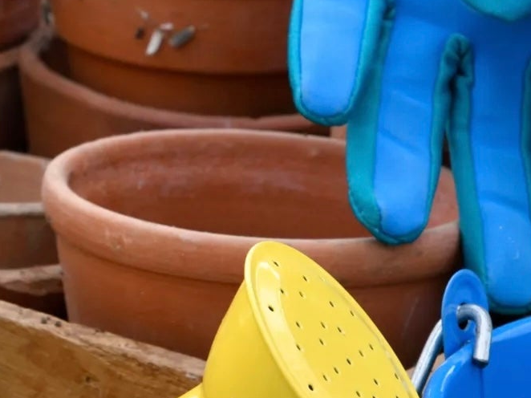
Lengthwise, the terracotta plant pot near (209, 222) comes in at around 109 mm.
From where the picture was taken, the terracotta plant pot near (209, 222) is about 823 mm away.
